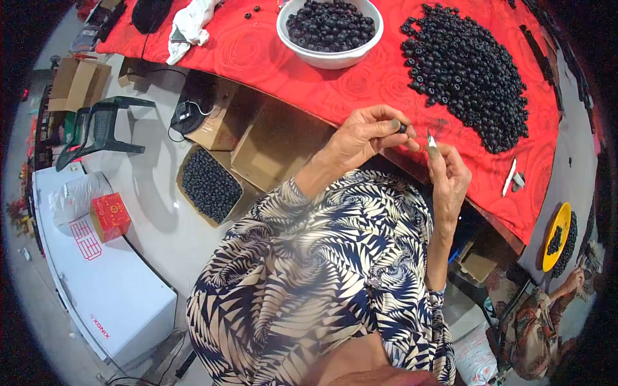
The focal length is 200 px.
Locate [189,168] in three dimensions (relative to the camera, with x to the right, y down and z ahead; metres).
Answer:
(-0.469, -0.122, 0.695)

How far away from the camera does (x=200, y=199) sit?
28.39 inches

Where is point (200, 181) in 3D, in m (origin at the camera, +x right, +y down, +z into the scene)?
(-0.416, -0.068, 0.697)

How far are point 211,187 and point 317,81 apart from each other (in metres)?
0.576

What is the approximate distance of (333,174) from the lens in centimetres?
29.7

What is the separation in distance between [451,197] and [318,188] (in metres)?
0.206

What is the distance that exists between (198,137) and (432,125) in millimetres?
737

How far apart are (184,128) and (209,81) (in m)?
0.211

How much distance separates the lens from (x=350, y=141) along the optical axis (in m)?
0.248

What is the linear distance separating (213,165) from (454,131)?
0.747 meters

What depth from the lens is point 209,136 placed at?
2.112ft

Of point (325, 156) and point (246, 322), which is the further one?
point (325, 156)

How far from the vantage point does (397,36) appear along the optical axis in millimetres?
253

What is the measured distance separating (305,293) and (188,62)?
20.08 inches

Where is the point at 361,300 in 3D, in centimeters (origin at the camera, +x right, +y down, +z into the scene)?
(5.9, 10.7, 18.4)

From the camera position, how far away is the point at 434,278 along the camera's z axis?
29.8 centimetres

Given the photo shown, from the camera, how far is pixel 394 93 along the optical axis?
0.282m

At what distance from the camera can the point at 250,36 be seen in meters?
0.293

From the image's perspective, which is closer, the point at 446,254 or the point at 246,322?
the point at 246,322

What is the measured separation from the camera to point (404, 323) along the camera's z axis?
0.173m
